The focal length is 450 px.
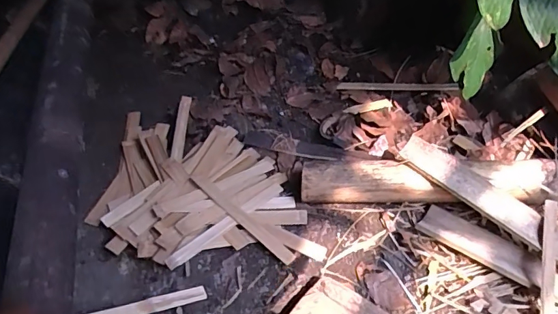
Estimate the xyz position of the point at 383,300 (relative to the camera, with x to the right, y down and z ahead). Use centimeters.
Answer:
(15.4, 21.0, 65.5)

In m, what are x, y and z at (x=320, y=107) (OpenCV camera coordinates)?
(0.092, -0.108, 0.969)

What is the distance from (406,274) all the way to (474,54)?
38.3cm

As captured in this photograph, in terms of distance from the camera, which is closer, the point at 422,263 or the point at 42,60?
the point at 422,263

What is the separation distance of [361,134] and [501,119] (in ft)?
0.864

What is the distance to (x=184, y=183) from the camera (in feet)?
2.633

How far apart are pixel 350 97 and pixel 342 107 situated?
39 mm

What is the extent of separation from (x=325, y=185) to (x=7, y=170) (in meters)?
0.542

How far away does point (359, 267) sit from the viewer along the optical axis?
0.694 m

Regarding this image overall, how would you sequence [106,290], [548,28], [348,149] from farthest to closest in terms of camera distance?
[348,149] → [106,290] → [548,28]

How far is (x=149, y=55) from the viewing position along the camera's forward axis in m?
1.275

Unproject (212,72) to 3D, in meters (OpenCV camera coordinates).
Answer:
(-0.159, -0.205, 1.090)

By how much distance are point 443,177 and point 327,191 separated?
0.188 metres

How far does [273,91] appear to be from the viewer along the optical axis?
3.355 ft

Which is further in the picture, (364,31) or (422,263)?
(364,31)

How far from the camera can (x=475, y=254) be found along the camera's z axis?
670 millimetres

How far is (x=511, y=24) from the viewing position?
786 mm

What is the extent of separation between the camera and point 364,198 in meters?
0.744

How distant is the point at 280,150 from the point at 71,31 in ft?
2.318

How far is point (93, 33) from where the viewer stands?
1218mm

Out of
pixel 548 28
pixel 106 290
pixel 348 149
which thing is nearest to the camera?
pixel 548 28

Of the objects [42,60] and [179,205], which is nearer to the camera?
[179,205]

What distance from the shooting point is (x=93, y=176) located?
0.894 metres
